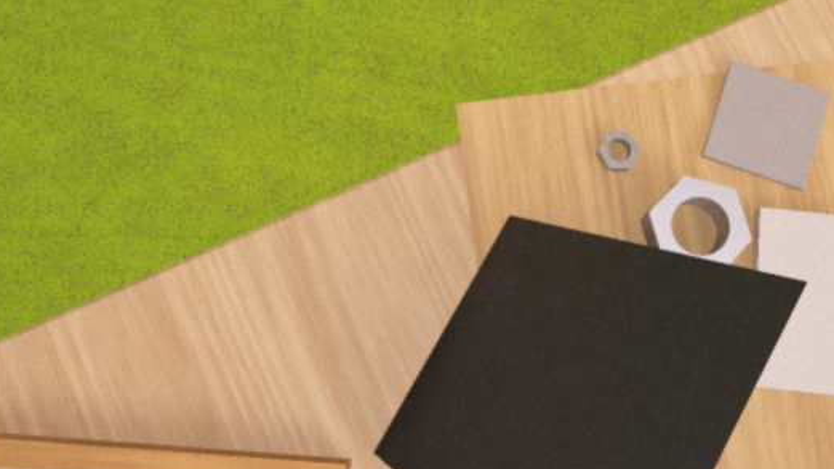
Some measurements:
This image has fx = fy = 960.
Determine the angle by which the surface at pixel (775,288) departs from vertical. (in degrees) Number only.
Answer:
30
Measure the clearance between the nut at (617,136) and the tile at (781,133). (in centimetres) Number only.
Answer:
2.9
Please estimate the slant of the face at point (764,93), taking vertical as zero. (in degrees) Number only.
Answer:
90
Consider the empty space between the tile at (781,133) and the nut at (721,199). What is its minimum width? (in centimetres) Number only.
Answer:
1.4
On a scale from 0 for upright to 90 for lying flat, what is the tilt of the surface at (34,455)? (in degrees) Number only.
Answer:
90
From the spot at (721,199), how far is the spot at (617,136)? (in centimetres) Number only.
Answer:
5.2
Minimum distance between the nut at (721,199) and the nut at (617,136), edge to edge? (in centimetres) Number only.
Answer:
1.9
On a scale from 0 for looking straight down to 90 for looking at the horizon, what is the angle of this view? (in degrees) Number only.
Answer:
8
